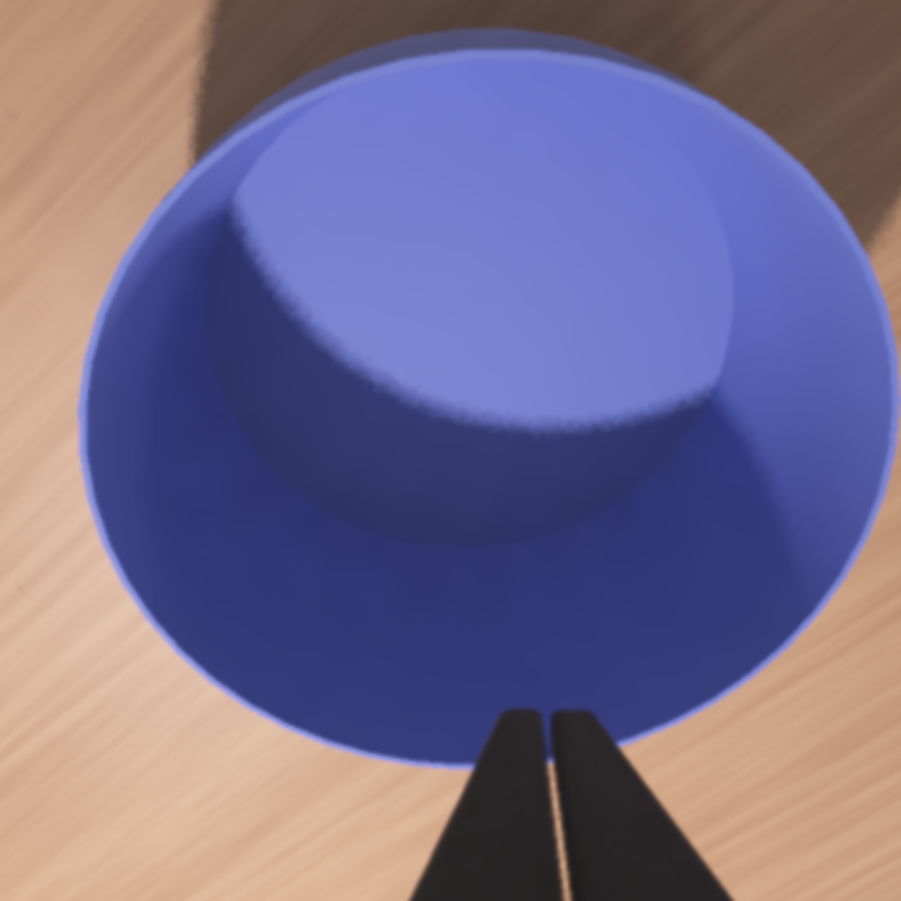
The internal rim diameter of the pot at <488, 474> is 15.9 cm.
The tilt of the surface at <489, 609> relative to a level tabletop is 78 deg.
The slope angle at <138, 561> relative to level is 89 deg.
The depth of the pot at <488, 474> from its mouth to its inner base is 7.5 cm.
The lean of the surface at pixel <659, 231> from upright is 90 deg.
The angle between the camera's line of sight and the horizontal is 61 deg.
